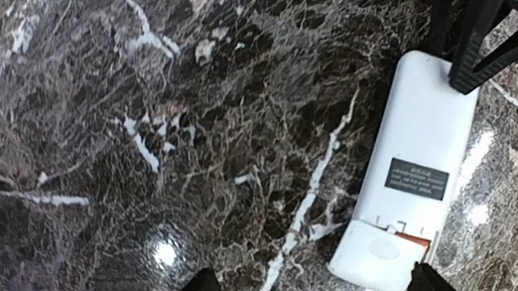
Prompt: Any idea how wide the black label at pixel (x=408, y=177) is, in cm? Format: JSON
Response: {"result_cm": 1.6}

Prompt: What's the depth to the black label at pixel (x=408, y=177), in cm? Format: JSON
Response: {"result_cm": 18.2}

